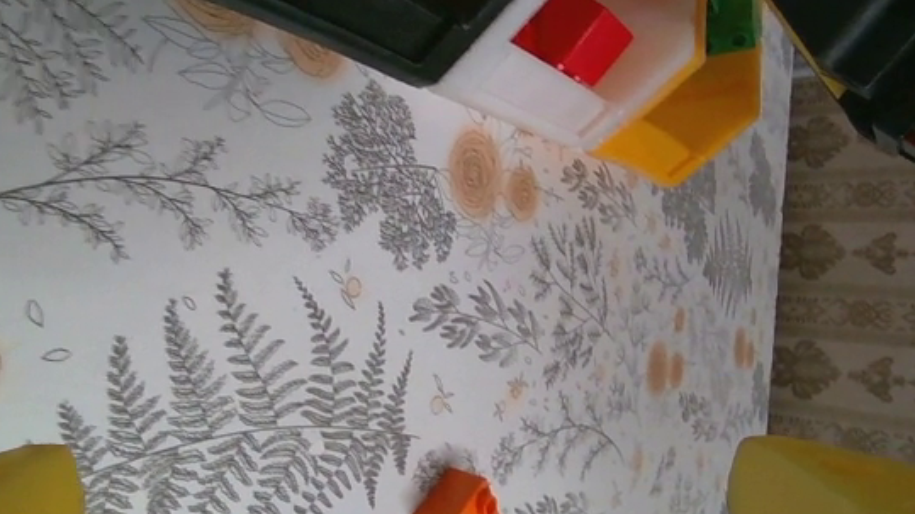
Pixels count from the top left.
Does a push to the left in the image carry the green lego near x=734, y=27 away from or toward the red lego near x=576, y=33?
toward

If the arm must grab whichever item is horizontally nearer the left edge of the image, which does it take, the green lego near x=734, y=27 or the red lego near x=576, y=33?
the red lego

